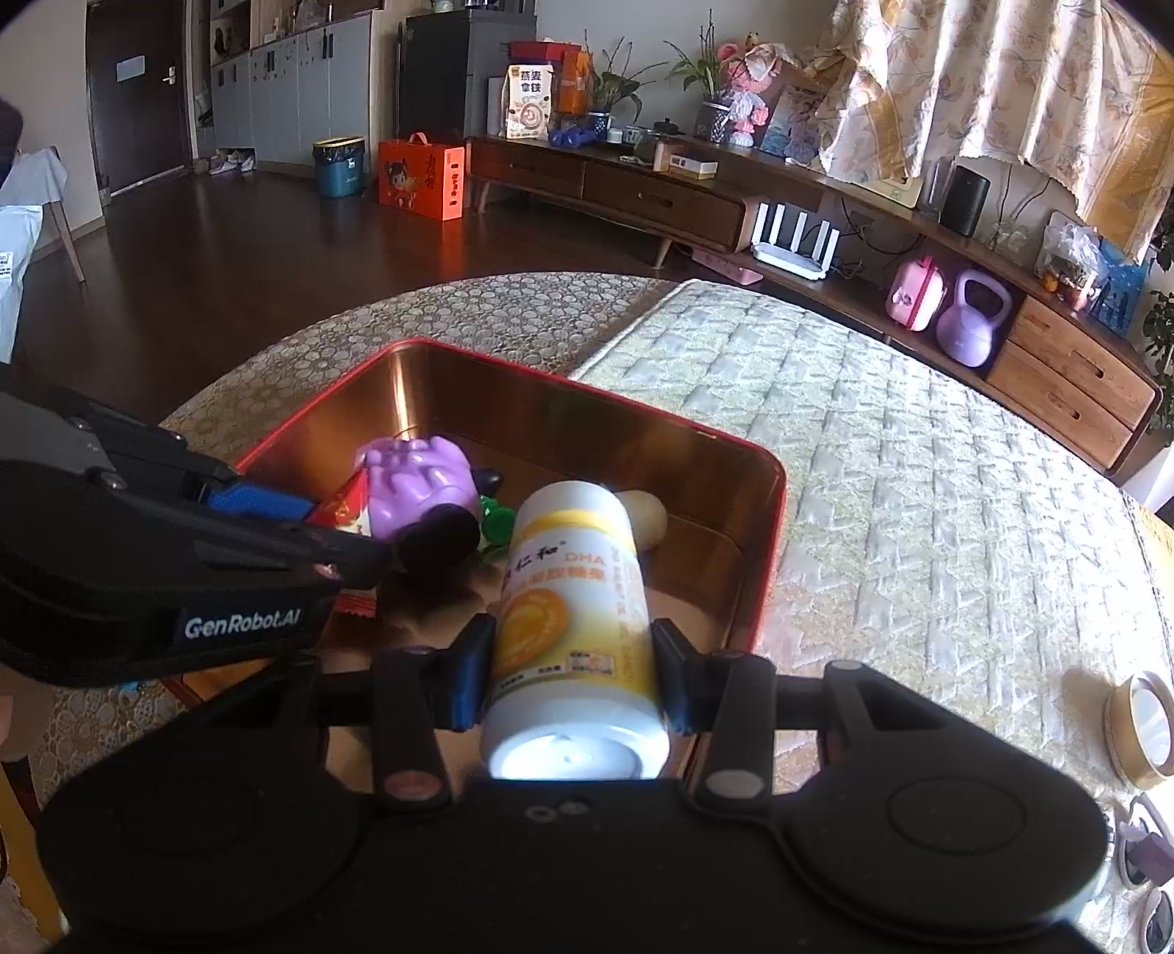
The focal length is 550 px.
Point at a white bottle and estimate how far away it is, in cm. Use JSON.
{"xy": [572, 684], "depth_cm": 10.4}
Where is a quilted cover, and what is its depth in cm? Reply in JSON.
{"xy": [952, 551], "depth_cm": 26.4}
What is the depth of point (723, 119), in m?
1.352
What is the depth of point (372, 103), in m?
1.936
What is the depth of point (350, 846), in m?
0.044
